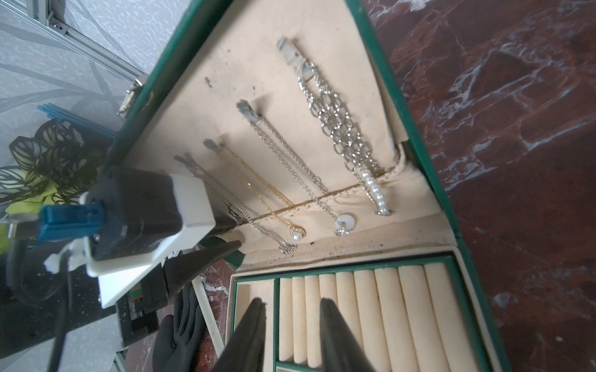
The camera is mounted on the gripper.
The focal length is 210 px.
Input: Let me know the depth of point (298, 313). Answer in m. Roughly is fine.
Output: 0.19
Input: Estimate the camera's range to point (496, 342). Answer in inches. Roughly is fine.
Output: 4
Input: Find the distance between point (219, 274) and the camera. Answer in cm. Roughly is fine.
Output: 37
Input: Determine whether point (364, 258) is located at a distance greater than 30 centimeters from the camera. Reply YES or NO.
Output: NO.
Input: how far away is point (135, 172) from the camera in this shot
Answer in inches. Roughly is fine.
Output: 4
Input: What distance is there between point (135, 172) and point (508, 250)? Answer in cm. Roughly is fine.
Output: 25
